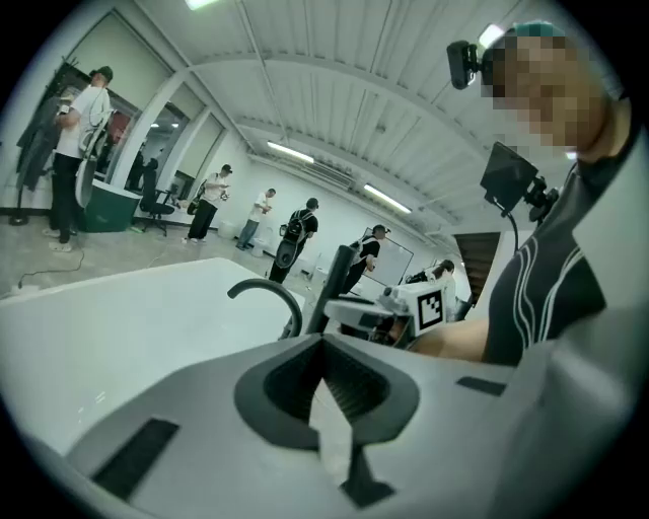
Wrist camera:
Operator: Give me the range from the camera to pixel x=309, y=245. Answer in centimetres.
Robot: Close to 420.7 centimetres.
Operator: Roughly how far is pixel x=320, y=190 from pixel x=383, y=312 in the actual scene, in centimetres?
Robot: approx 435.1 centimetres
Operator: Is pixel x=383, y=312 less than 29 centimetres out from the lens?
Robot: Yes.
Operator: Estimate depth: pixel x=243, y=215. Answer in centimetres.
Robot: 408.6 centimetres or so.
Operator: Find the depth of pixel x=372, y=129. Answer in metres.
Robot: Around 1.758 metres.
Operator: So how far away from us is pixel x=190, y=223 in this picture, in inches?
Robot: The depth is 115.0 inches.
